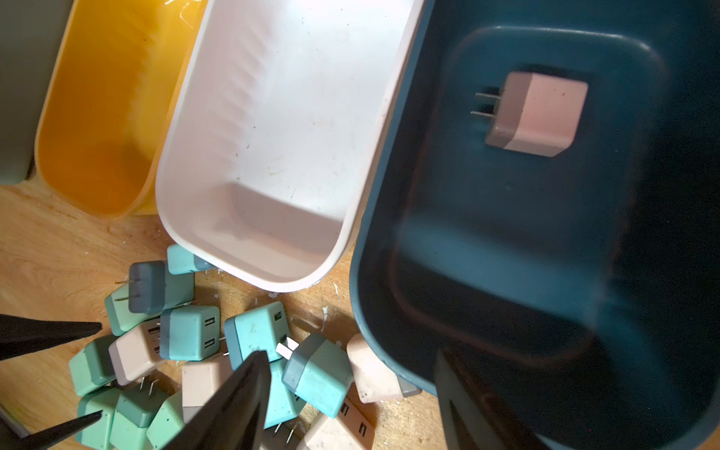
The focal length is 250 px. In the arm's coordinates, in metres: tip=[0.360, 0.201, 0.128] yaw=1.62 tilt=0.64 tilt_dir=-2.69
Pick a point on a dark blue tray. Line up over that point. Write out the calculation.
Dark blue tray: pixel (506, 241)
Going straight down, the gripper lands at: (380, 322)
Offset right in the image ~ 0.082 m
Offset up in the image ~ 0.047 m
Image right, in the arm's axes = (cos(yaw), sin(yaw)) = (cos(1.62), sin(1.62)) = (-0.049, 0.999)
Image up, in the arm's axes = (-sin(yaw), cos(yaw)) = (-0.999, -0.049)
Move = offset right * image right + offset up * image up = 0.082 * (-0.049, 0.999) + 0.047 * (-0.999, -0.049) = (-0.051, 0.080) m
Goal = tip + move = (0.360, 0.201) + (-0.051, 0.080) = (0.309, 0.281) m
Length of the move = sqrt((-0.051)**2 + 0.080**2) = 0.095 m
Already lined up (within 0.02 m)? 0.095 >= 0.02, so no
